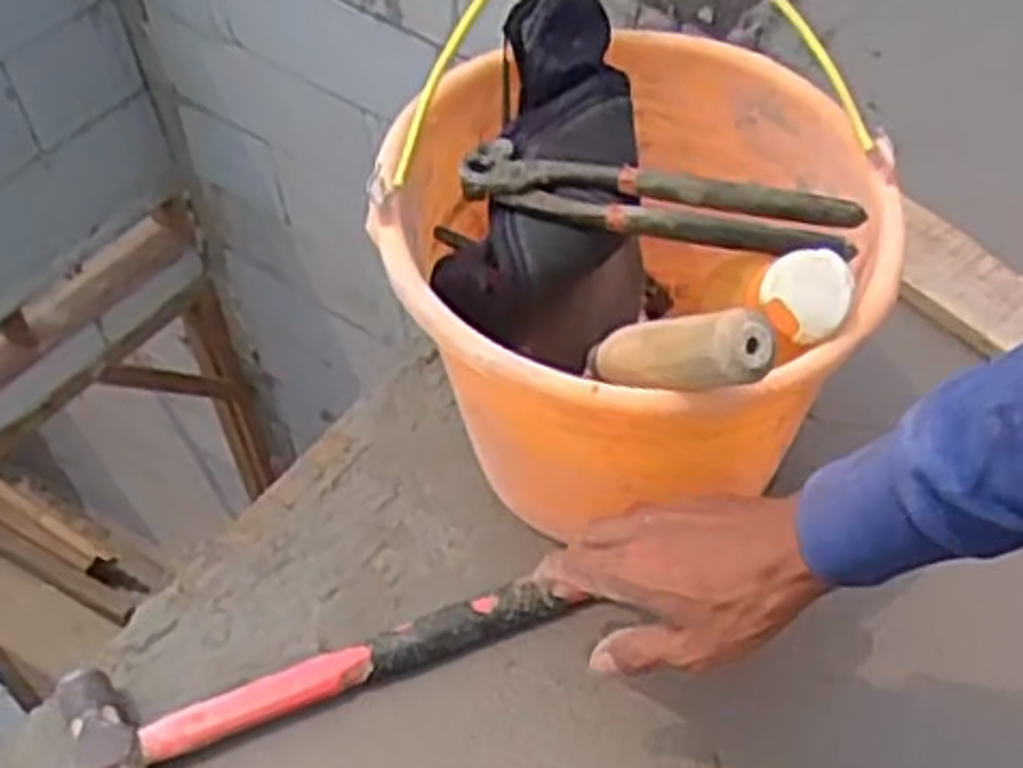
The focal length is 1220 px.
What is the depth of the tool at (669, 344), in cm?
60.3
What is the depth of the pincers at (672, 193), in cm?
68.0
